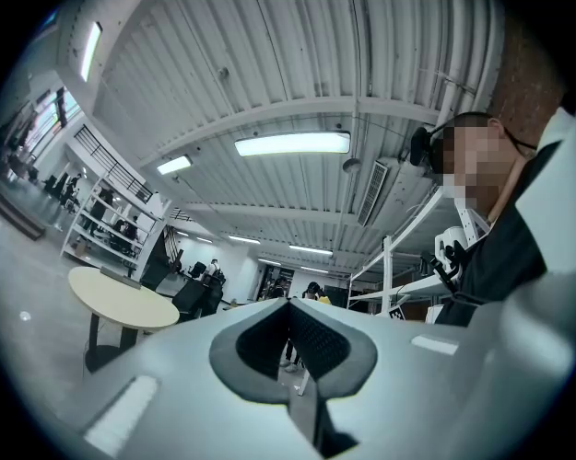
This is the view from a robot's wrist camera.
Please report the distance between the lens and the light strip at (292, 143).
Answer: The depth is 4.0 feet.
